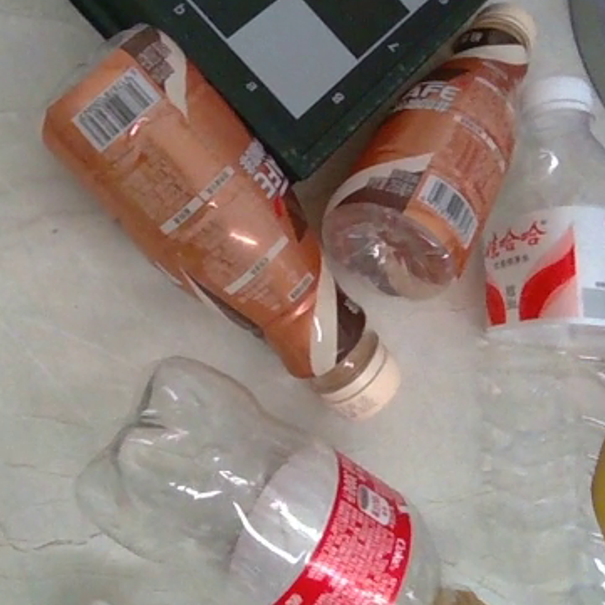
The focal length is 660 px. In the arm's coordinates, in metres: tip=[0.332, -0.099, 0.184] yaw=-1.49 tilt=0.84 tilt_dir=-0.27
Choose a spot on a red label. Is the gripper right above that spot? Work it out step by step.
Red label: at (362, 547)
Going straight down, the gripper lands at: (123, 450)
Error right in the image ≈ 0.073 m
Error up in the image ≈ -0.029 m
Image right, in the arm's axes = (cos(yaw), sin(yaw)) = (cos(-1.49), sin(-1.49)) = (0.081, -0.997)
Image up, in the arm's axes = (-sin(yaw), cos(yaw)) = (0.997, 0.081)
Move = error right × image right + error up × image up = 0.073 × (0.081, -0.997) + (-0.029) × (0.997, 0.081) = (-0.023, -0.075) m
New position = tip + move = (0.332, -0.099) + (-0.023, -0.075) = (0.309, -0.174) m
Distance to move = √((-0.023)² + (-0.075)²) = 0.078 m
Lined up (within 0.02 m)? 0.078 ≥ 0.02, so no
